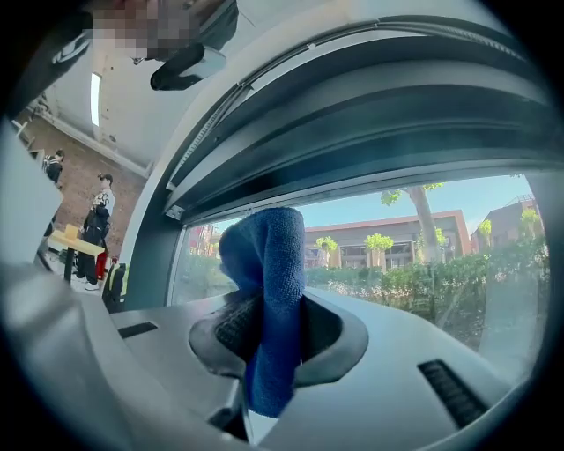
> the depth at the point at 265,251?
approximately 9.5 cm
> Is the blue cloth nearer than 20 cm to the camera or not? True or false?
true
